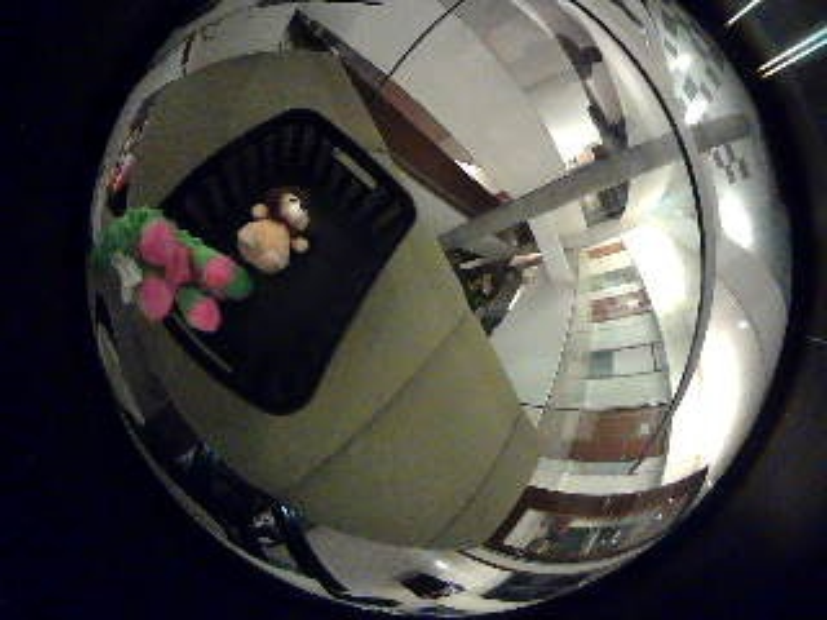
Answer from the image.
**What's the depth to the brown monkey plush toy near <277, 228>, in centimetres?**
around 23.7 cm

